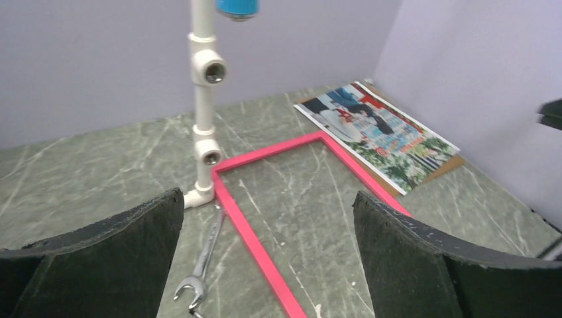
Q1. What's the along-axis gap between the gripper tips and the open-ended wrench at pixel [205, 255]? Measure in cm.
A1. It's 10.4 centimeters.

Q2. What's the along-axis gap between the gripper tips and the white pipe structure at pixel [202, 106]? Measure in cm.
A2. It's 24.3 centimeters.

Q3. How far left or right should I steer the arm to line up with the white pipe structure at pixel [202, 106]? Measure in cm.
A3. 11.0 centimeters left, more or less.

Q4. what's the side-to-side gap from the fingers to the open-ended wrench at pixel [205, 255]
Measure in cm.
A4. Best guess: 12.5 centimeters left.

